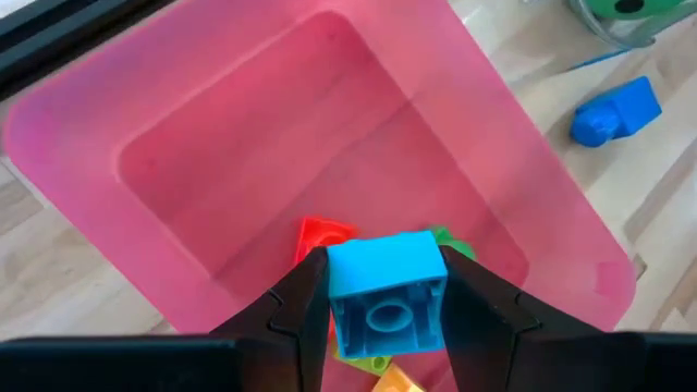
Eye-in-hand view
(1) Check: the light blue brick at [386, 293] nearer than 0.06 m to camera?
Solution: No
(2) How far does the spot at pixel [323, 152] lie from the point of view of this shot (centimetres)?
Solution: It's roughly 21.9 cm from the lens.
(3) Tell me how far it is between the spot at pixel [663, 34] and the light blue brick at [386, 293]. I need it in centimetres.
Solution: Approximately 38.4 cm.
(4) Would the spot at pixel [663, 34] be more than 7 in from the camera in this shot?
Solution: Yes
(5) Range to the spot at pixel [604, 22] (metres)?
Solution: The depth is 0.290 m.
